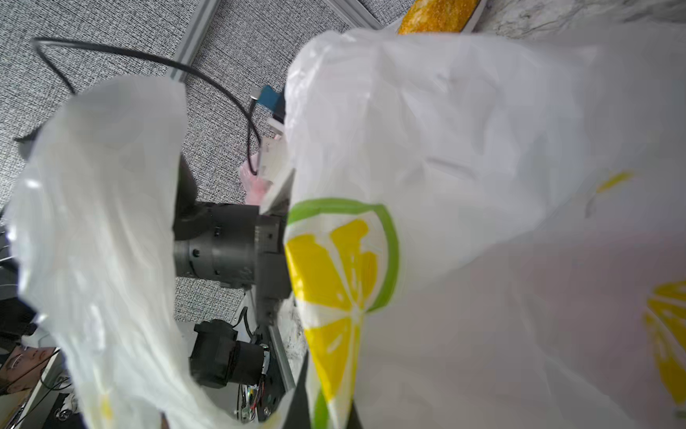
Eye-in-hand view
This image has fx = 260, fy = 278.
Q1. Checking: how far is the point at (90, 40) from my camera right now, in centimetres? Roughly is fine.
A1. Its depth is about 54 centimetres.

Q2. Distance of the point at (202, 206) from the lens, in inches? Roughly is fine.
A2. 7 inches, roughly.

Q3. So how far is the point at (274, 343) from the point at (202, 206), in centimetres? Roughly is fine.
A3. Close to 40 centimetres.

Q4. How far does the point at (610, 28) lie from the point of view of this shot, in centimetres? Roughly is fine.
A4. 25 centimetres or so.

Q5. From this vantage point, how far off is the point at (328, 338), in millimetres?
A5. The point at (328, 338) sits about 73 millimetres away.

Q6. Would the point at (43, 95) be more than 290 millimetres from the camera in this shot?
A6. Yes

